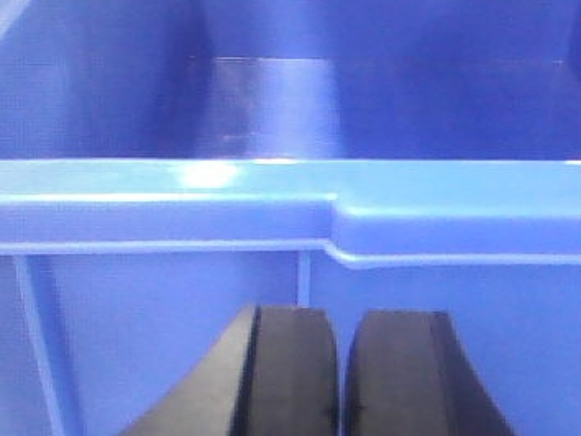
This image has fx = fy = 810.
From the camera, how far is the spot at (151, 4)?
Approx. 49.3 cm.
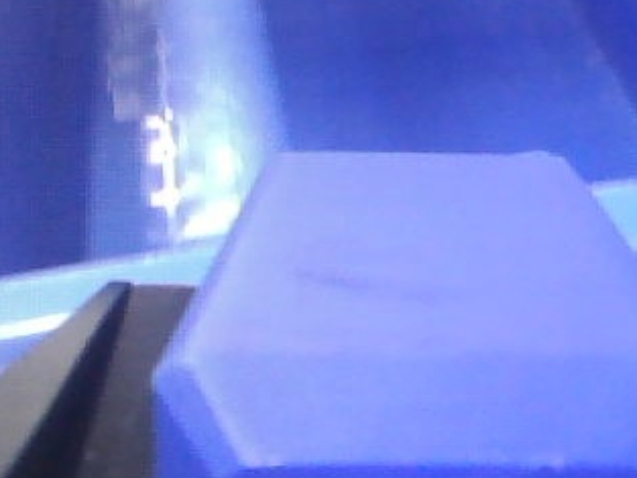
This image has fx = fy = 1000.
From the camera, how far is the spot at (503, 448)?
Approx. 6.8 cm.
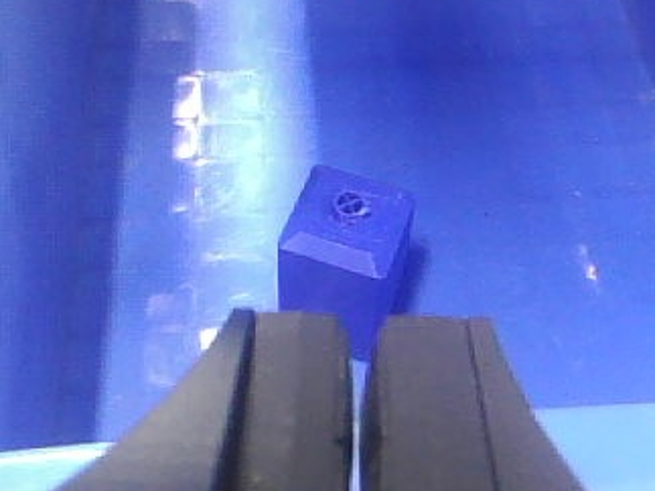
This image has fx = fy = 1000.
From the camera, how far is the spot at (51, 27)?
Approx. 44.8 cm.
